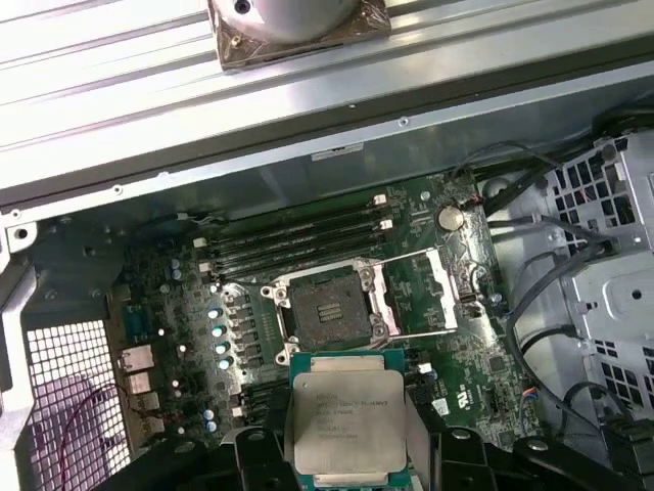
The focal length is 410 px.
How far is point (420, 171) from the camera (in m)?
0.326
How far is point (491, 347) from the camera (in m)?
0.326
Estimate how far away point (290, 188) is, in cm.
28.5
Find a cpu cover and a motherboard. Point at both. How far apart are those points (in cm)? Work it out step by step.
Cpu cover: pixel (418, 292), depth ≈ 33.0 cm
Motherboard: pixel (465, 384), depth ≈ 32.4 cm
Difference in the image plane ≈ 8.2 cm
Depth difference = 33.0 - 32.4 = 0.6 cm
Total distance = √(difference in the image plane² + depth difference²) = √(8.2² + 0.6²) = 8.2 cm
